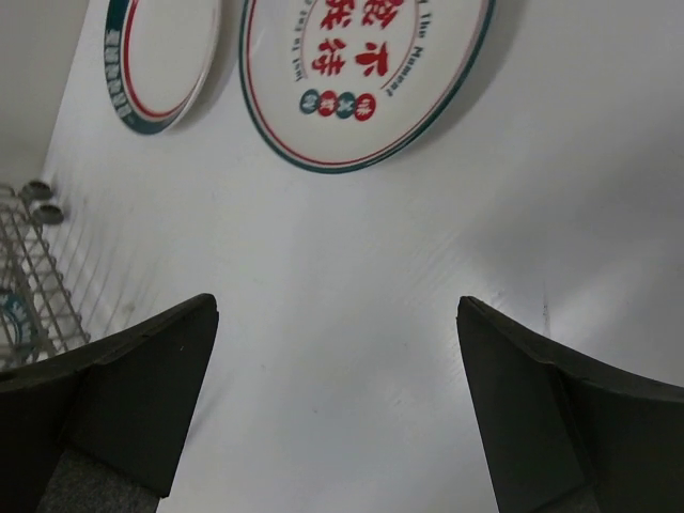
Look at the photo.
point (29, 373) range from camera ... 3.2 inches
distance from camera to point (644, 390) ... 2.7 inches
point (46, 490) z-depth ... 2.8 inches
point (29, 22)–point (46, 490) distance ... 24.2 inches
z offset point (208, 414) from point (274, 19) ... 3.2 inches
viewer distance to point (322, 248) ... 12.2 inches
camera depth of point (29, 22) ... 19.2 inches
